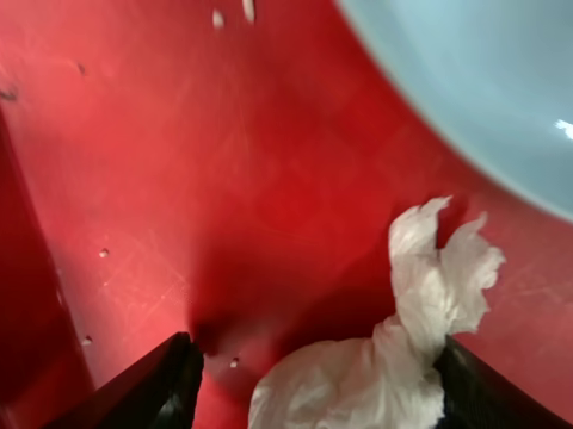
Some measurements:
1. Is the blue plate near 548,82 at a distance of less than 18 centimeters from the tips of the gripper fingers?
yep
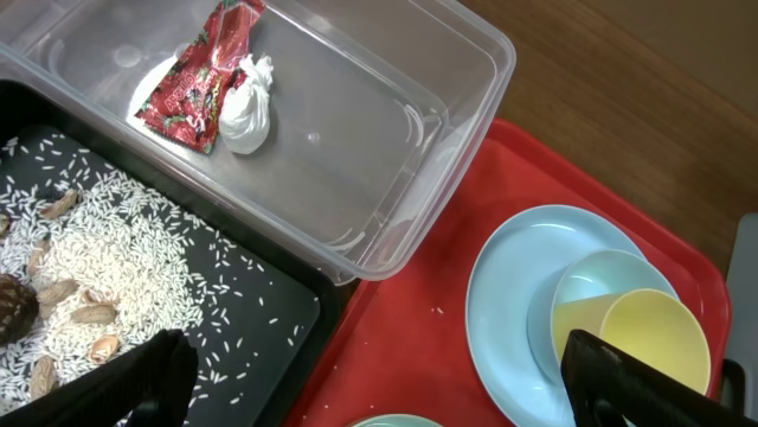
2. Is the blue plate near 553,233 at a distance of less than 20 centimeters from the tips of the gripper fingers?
nope
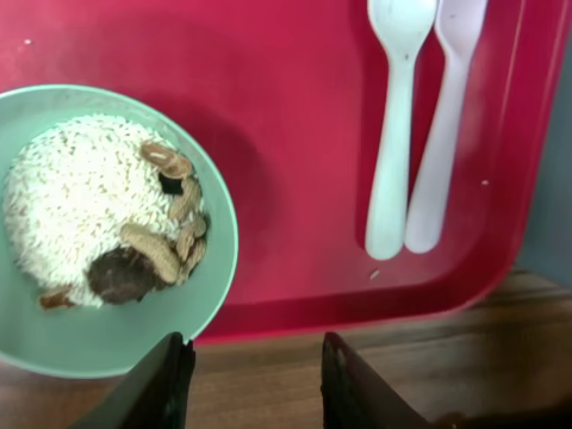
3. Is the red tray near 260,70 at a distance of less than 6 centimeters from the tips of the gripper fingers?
nope
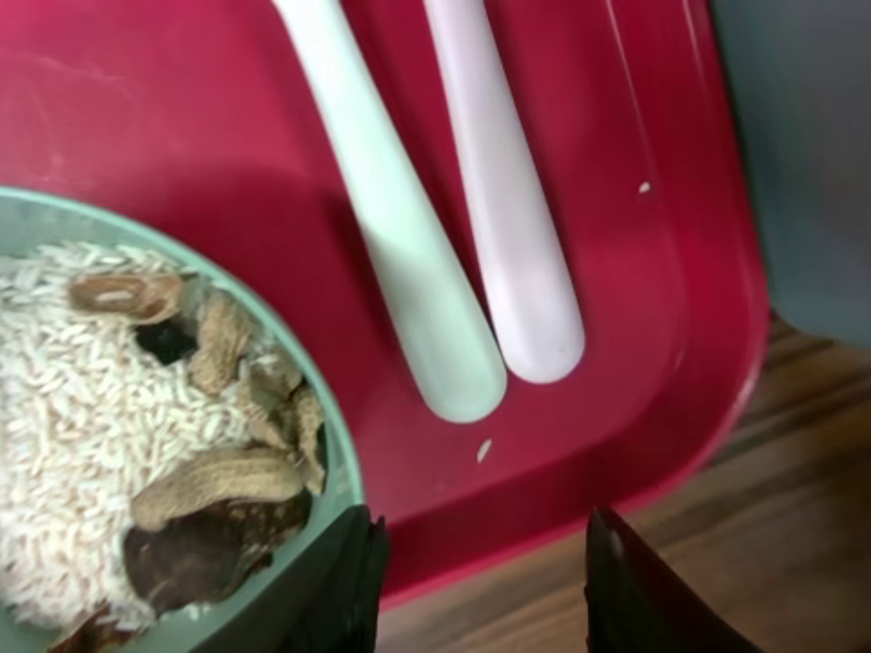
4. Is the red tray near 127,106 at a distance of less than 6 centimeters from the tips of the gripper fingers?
nope
